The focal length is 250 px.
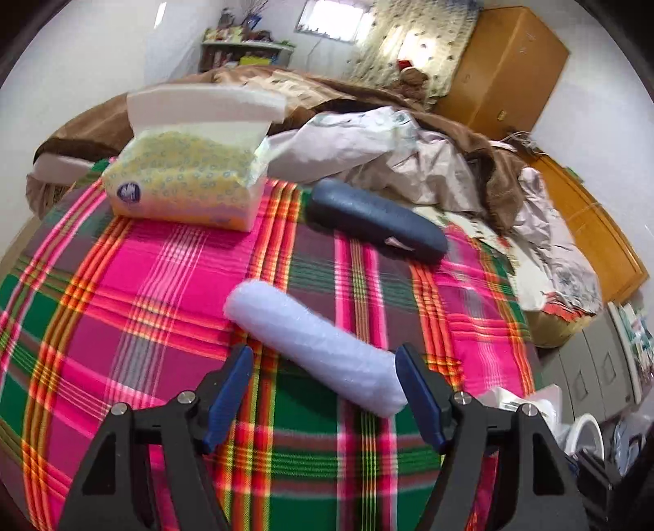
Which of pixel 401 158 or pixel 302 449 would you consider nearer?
pixel 302 449

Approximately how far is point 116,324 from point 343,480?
167mm

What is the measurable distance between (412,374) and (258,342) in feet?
0.306

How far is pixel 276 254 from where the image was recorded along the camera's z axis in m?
0.194

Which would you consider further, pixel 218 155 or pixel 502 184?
pixel 502 184

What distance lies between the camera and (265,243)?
19.7cm

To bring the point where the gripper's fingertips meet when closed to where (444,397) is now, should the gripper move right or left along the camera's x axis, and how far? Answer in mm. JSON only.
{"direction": "right", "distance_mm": 43}

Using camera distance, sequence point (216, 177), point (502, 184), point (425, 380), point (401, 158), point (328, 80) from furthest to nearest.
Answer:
point (328, 80) → point (502, 184) → point (401, 158) → point (216, 177) → point (425, 380)

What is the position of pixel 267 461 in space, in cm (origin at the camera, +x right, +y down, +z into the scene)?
(-2.9, 9.4, 10.6)

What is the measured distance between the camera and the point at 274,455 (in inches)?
4.29

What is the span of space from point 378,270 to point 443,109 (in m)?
2.368

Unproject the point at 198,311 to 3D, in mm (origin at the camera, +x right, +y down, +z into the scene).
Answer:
(-79, 19, 145)

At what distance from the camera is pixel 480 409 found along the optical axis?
0.213 ft

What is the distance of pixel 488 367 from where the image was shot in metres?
0.185

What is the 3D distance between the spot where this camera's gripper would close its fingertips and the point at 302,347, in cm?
1.1

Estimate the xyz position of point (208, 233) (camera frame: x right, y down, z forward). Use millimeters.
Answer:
(-91, -39, 184)

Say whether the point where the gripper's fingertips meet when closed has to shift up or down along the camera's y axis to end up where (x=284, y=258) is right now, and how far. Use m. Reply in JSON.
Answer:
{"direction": "up", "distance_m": 0.053}

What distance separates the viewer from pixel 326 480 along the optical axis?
106mm

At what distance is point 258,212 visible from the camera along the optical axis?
0.716 ft

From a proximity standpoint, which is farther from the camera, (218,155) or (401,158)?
(401,158)

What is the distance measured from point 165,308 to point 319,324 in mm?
99

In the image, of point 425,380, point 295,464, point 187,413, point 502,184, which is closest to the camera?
point 187,413

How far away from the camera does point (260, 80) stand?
0.853 meters

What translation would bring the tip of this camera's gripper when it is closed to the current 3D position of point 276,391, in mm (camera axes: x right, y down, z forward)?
(-27, 27, 2)

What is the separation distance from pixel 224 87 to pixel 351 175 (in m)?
0.350

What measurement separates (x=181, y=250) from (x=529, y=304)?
0.763 m

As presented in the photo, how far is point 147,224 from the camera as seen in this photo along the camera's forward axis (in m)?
0.171
